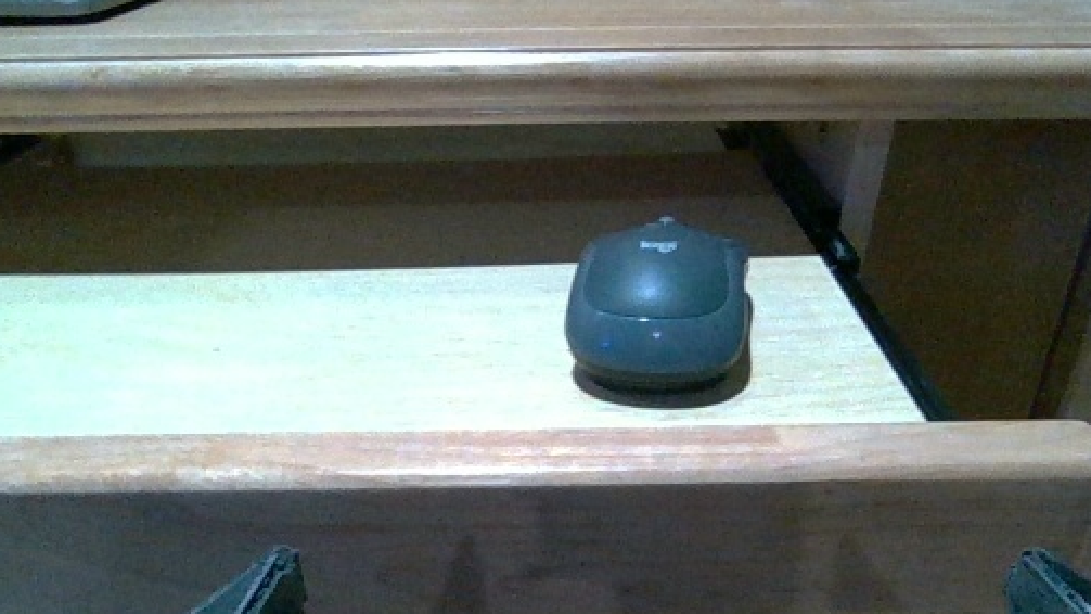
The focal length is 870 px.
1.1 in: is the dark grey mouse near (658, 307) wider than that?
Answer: yep
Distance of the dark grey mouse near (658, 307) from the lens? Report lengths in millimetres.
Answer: Maybe 253 mm.
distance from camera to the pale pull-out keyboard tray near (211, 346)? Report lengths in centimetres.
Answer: The camera is 30.1 cm from the pale pull-out keyboard tray near (211, 346).
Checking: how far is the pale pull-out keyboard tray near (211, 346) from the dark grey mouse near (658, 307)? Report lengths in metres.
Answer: ~0.159 m
